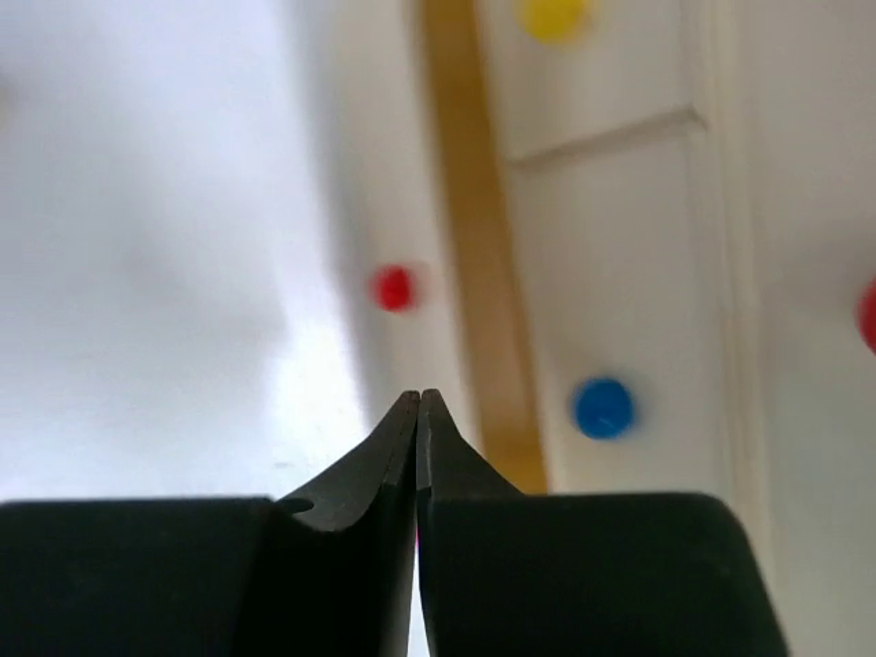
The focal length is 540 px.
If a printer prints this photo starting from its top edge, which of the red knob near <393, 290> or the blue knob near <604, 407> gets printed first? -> The red knob.
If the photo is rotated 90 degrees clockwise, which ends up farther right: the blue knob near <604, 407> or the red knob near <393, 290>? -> The red knob.
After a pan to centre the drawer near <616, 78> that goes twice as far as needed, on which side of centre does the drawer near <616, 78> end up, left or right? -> Left.
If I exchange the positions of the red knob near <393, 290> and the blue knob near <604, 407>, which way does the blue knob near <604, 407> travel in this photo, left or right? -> Left.
